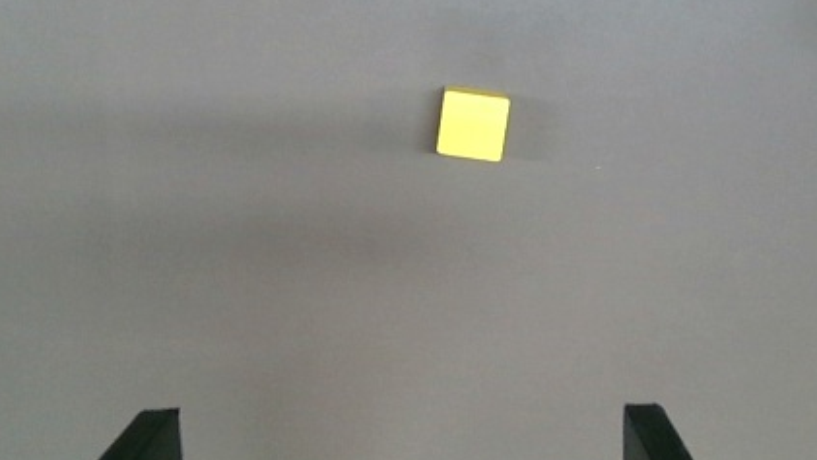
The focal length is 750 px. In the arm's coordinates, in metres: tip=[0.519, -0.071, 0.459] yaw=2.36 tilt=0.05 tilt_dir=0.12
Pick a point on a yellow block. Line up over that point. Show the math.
Yellow block: at (474, 125)
Where the gripper would land: (450, 139)
Error right in the image ≈ 0.018 m
Error up in the image ≈ 0.011 m
Image right, in the arm's axes = (cos(yaw), sin(yaw)) = (cos(2.36), sin(2.36)) = (-0.710, 0.704)
Image up, in the arm's axes = (-sin(yaw), cos(yaw)) = (-0.704, -0.710)
Move = error right · image right + error up · image up = 0.018 · (-0.710, 0.704) + 0.011 · (-0.704, -0.710) = (-0.021, 0.005) m
Target = tip + move = (0.519, -0.071) + (-0.021, 0.005) = (0.498, -0.066) m
Distance to move = √((-0.021)² + 0.005²) = 0.022 m
Lined up before moving (within 0.02 m)? 0.022 ≥ 0.02, so no
